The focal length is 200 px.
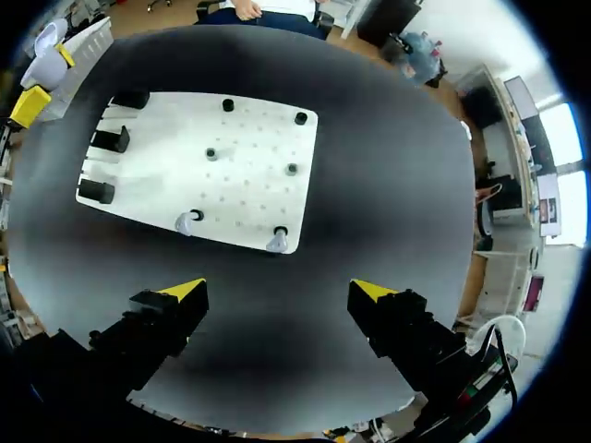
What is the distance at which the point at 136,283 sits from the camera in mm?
161

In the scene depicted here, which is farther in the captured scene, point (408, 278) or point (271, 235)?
point (408, 278)

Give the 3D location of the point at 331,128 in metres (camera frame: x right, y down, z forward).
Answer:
(0.054, -0.102, 0.210)

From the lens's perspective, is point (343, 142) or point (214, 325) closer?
point (214, 325)

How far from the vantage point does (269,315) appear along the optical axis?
184mm

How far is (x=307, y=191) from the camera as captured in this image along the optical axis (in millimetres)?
193

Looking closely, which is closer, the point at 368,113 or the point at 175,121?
the point at 175,121

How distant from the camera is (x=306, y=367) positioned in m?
0.186

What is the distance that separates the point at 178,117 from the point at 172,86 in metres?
0.066

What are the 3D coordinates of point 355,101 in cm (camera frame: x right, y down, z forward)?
(9.5, -15.3, 22.0)

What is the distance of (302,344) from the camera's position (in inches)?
7.38

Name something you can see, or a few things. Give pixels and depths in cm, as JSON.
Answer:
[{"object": "white board", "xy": [249, 148], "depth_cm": 18.7}]

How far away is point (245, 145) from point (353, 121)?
0.455 ft

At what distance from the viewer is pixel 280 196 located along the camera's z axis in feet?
0.618

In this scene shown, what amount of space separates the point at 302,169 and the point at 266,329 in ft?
0.564

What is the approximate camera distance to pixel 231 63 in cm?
19.7

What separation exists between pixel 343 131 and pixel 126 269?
30.1 cm

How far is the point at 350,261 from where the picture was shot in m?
0.203
